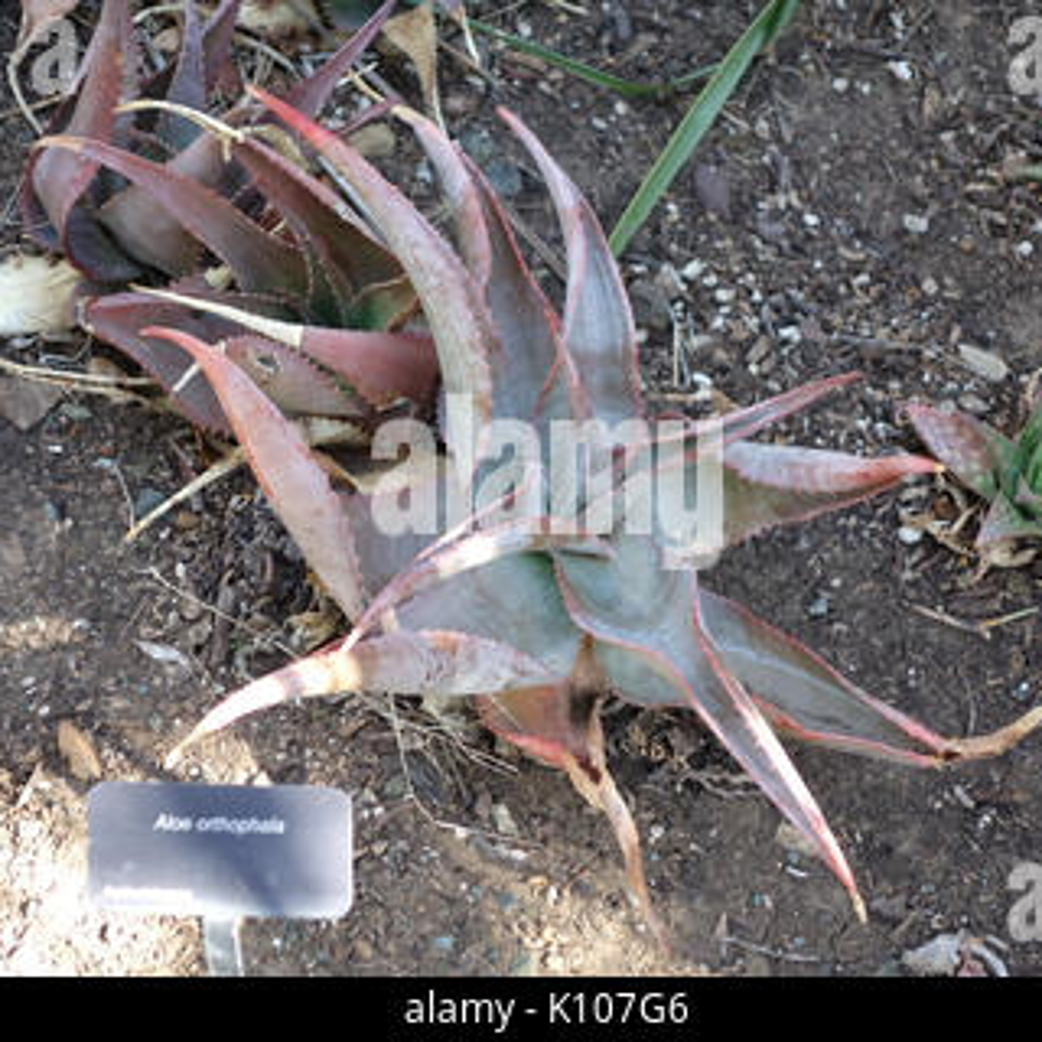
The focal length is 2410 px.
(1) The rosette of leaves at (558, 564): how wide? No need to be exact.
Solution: 36 cm
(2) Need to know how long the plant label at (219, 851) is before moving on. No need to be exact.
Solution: 9 cm
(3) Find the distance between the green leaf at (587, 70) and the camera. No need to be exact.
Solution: 106 cm
